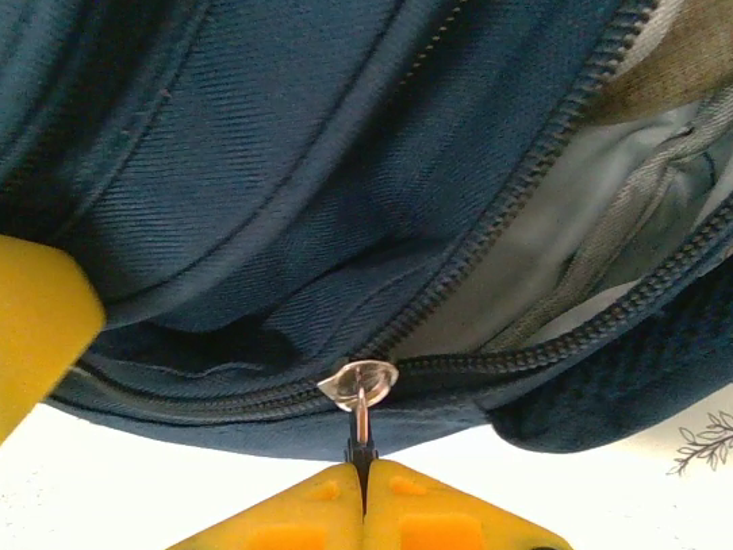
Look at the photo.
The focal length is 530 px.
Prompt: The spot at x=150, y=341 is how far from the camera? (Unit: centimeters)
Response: 10.3 cm

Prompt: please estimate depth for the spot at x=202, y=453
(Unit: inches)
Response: 6.9 in

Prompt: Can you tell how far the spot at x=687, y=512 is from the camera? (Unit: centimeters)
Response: 14.5 cm

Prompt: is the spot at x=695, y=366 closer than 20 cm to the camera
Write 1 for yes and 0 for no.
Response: 1

